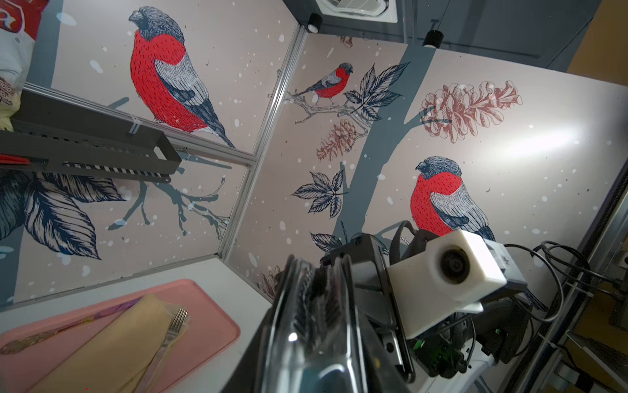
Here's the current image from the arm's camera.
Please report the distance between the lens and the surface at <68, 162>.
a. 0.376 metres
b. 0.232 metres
a.
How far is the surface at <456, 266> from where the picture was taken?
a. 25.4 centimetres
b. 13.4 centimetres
b.
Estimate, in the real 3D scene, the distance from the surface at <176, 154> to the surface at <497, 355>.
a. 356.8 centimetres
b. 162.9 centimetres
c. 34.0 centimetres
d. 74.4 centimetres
d.
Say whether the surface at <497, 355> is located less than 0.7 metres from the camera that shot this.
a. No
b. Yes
b.
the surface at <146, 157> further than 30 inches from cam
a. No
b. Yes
a.
